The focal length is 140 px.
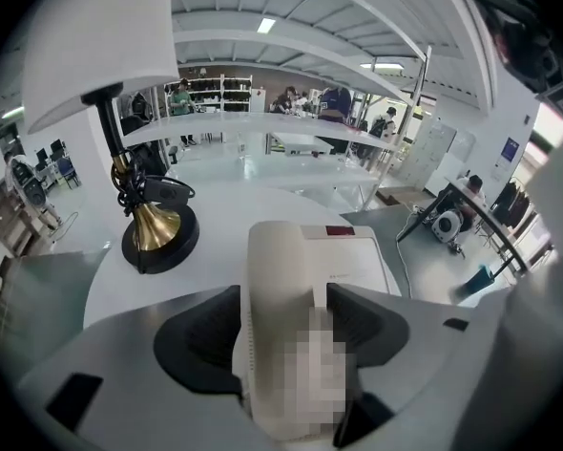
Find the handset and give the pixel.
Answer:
(278, 281)

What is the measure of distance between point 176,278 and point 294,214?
230 mm

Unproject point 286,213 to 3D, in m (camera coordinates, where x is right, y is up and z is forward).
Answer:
(0.010, 0.024, 0.285)

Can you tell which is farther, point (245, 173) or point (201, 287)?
point (245, 173)

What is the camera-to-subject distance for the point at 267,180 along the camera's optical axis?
98.3 cm

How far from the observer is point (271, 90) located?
3956mm

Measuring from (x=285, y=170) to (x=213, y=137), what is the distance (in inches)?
159.27

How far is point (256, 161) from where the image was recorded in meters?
1.195

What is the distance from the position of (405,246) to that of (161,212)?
170.8 centimetres

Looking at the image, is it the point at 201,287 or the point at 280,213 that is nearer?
the point at 201,287

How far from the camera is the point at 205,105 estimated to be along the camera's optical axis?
3685 mm

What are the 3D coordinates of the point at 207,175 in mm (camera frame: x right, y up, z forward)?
(-551, 368, 966)

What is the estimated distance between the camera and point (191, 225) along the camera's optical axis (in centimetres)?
20.9

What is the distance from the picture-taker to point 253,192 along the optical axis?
0.315 meters

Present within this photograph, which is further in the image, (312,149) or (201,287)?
(312,149)

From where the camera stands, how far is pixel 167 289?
156mm

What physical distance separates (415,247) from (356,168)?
1048 millimetres

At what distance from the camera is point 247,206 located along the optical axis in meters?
0.282
